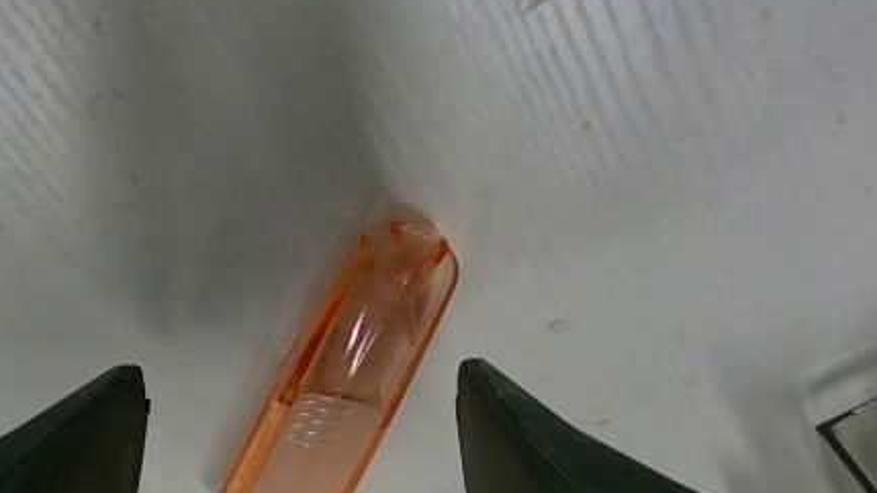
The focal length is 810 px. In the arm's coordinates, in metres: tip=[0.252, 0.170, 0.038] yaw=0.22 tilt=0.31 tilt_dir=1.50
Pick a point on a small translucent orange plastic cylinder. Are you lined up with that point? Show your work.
Small translucent orange plastic cylinder: pixel (321, 422)
Where the gripper would land: (297, 345)
Gap right in the picture: about 0.003 m
Gap up in the picture: about -0.017 m
Picture right, in the arm's axes = (cos(yaw), sin(yaw)) = (cos(0.22), sin(0.22)) = (0.976, 0.218)
Picture up, in the arm's axes = (-sin(yaw), cos(yaw)) = (-0.218, 0.976)
Move = gap right * picture right + gap up * picture up = 0.003 * (0.976, 0.218) + (-0.017) * (-0.218, 0.976) = (0.007, -0.016) m
Goal = tip + move = (0.252, 0.170) + (0.007, -0.016) = (0.259, 0.154) m
Distance to move = sqrt(0.007^2 + (-0.016)^2) = 0.017 m
Lined up (within 0.02 m)? 0.017 < 0.02, so yes
